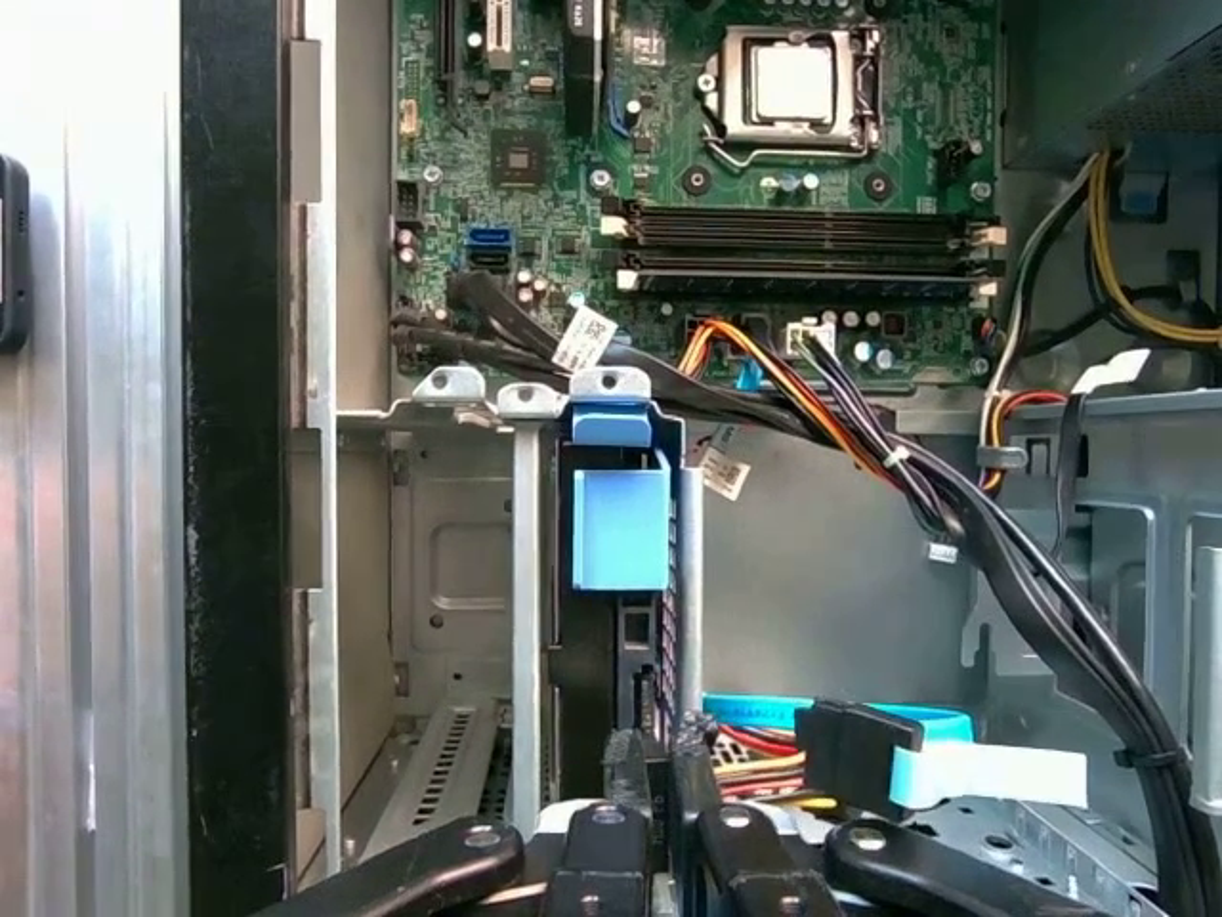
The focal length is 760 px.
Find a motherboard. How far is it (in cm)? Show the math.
Location: (774, 167)
Endpoints: (396, 195), (991, 195)
Span in pixels = 991 - 396 = 595 px
Real span ≈ 24.0 cm
Distance from the camera = focal length · real span / span in pixels = 760 · 24.0 / 595 = 30.7 cm
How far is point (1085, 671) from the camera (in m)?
0.204
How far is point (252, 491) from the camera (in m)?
0.140
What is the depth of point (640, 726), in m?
0.169
